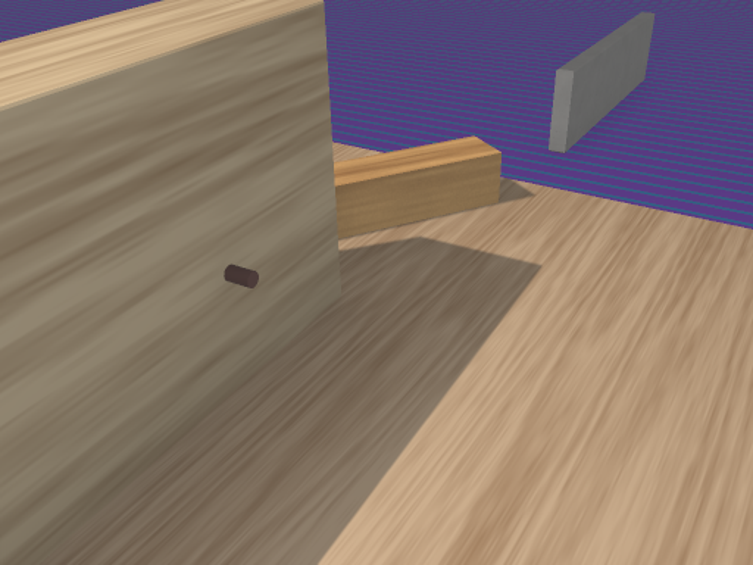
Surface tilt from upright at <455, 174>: 0°
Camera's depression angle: 31°
